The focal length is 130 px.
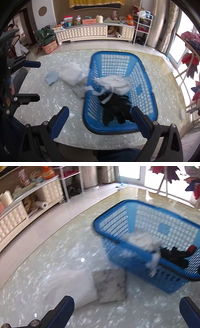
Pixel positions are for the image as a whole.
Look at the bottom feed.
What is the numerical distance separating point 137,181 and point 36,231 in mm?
1660

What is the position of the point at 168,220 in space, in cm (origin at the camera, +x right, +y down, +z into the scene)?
(18.7, -8.0, 30.5)

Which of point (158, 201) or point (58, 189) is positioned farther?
point (58, 189)

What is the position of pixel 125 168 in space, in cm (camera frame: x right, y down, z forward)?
(35.5, -135.4, 179.4)

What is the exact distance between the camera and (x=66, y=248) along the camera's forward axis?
43.3cm

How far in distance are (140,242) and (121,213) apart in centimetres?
11.1

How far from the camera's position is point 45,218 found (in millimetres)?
1473

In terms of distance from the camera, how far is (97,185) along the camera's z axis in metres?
1.90

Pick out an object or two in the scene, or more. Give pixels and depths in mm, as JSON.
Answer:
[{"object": "grey cloth", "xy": [110, 286], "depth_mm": 303}, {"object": "blue laundry basket", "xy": [116, 225], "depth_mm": 358}, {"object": "black garment", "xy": [174, 256], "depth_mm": 280}]

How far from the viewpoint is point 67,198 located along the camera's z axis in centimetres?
164.2

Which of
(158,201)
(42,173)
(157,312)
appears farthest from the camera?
(42,173)

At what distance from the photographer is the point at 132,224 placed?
0.40 metres

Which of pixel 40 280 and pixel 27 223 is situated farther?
pixel 27 223

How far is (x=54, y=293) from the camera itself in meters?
0.28

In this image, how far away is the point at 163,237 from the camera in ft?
1.14

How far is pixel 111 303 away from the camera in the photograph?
282 mm

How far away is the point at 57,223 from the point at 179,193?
1.75 m

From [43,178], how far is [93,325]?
1682 mm
